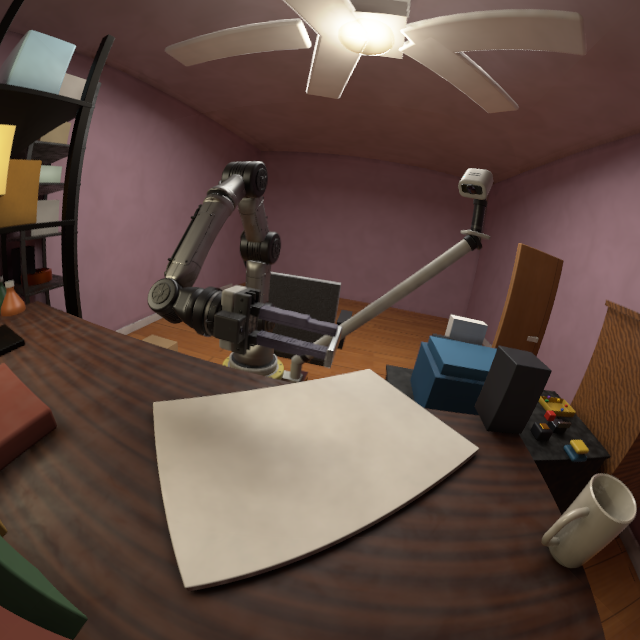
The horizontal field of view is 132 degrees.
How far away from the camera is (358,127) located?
123.11 inches

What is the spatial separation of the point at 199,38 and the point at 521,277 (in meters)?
2.401

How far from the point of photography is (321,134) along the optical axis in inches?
142.57

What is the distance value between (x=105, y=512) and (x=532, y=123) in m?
3.406

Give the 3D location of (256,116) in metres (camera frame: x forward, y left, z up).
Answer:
(3.021, 0.866, 2.776)

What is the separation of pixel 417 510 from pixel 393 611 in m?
0.126

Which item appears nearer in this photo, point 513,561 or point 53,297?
point 513,561

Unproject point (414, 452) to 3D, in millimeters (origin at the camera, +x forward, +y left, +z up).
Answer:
(325, -125, -175)

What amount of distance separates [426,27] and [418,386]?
1.569 m

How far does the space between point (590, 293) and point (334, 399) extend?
2.778m

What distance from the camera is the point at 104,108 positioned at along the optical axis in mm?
1450

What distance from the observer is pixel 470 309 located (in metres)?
4.838

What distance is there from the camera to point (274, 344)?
1.147ft

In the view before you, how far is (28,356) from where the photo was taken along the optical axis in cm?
34.6

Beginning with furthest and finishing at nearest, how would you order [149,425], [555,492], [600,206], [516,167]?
1. [516,167]
2. [600,206]
3. [555,492]
4. [149,425]

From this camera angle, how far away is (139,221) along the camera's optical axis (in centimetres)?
247.4

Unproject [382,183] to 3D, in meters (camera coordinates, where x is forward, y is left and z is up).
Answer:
(4.674, -1.166, 2.546)

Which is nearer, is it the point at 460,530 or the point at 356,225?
the point at 460,530

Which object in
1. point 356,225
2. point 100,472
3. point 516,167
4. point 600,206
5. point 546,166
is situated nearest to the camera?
point 100,472

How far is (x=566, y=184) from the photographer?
197.2 centimetres

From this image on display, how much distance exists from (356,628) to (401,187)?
5.468 meters

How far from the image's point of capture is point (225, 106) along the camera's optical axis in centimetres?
264.8

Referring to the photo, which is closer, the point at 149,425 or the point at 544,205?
the point at 149,425
